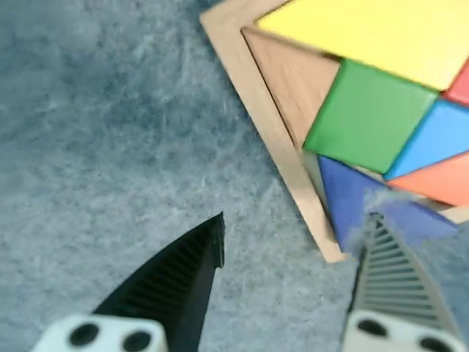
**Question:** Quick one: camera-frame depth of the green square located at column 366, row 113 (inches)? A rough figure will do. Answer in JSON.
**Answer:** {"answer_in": 5}

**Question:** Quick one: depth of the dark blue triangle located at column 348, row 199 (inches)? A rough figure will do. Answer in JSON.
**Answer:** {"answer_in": 5}

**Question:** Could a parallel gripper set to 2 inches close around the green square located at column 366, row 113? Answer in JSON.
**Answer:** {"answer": true}

